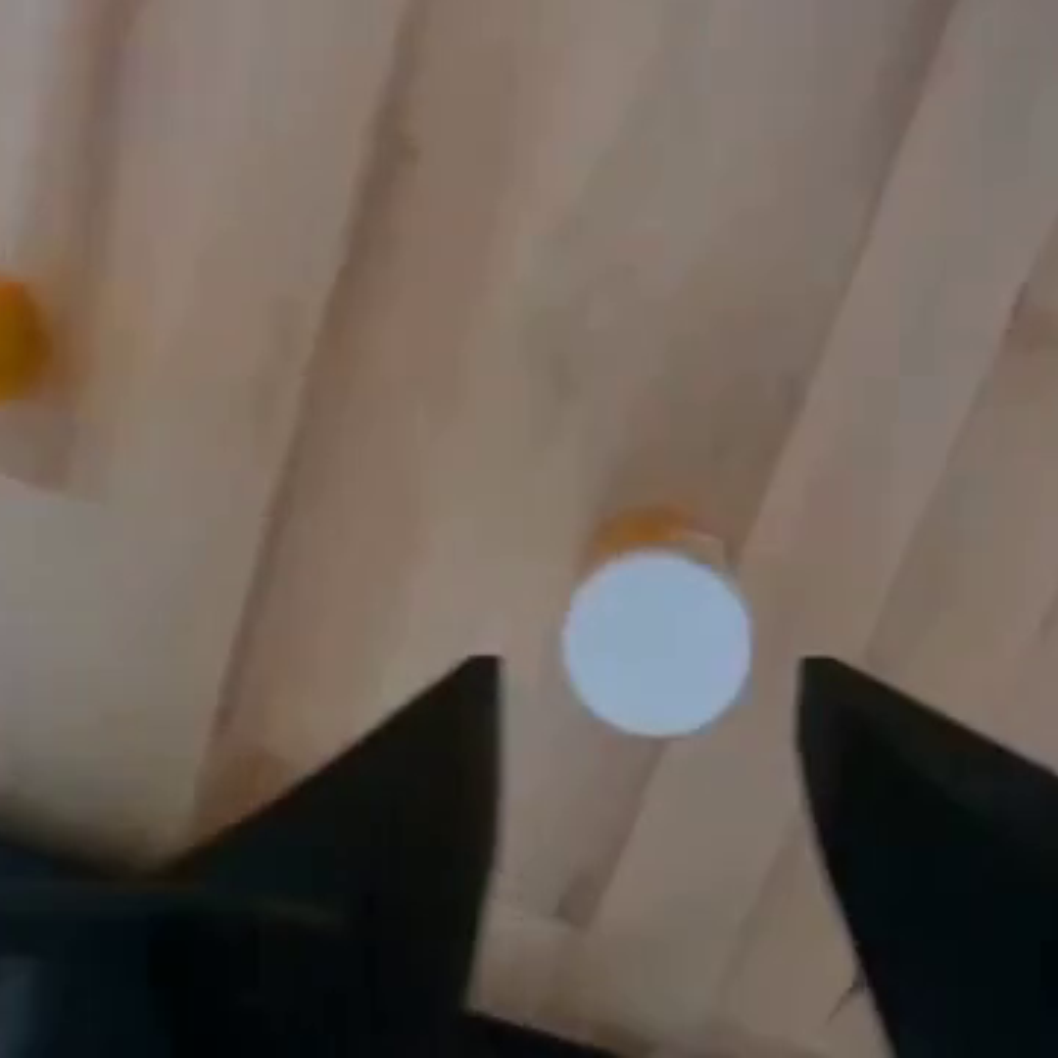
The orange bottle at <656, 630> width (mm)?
Approx. 44mm
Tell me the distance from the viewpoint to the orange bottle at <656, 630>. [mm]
Approx. 223mm
